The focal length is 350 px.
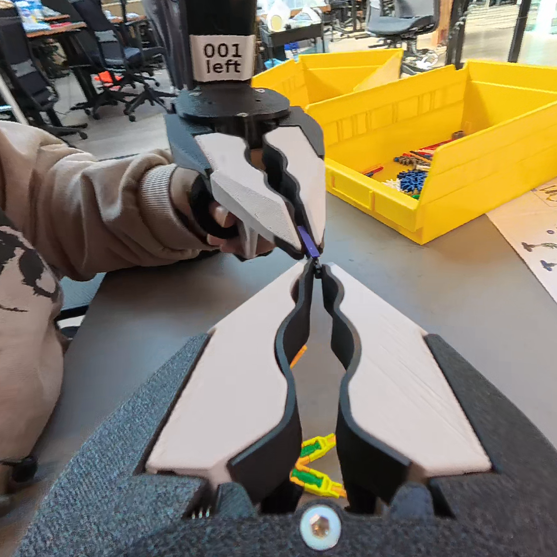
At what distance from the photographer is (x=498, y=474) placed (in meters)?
0.056

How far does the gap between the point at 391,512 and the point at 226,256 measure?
1.174 feet

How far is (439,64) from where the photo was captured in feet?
12.562

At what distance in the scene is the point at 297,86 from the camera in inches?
29.62

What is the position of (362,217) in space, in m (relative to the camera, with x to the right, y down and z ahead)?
(0.101, -0.071, 0.412)

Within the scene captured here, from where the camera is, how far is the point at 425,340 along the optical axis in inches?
3.51

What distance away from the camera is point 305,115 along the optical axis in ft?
0.780

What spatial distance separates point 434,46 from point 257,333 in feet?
17.618

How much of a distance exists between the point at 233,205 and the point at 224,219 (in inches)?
1.00

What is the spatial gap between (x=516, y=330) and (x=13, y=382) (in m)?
0.353

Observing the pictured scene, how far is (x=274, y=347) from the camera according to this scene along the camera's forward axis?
91 millimetres

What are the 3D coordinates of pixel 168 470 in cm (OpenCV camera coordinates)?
(-1.9, 3.5, 6.4)

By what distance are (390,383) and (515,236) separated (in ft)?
1.114

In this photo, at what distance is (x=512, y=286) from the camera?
280 mm

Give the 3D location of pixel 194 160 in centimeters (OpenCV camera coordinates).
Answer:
(-4.2, -6.0, 19.4)

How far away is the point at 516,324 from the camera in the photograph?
24.9 cm

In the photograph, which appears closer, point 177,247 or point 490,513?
point 490,513

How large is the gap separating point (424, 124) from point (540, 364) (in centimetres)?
41.0

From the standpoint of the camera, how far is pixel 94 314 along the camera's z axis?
1.171ft
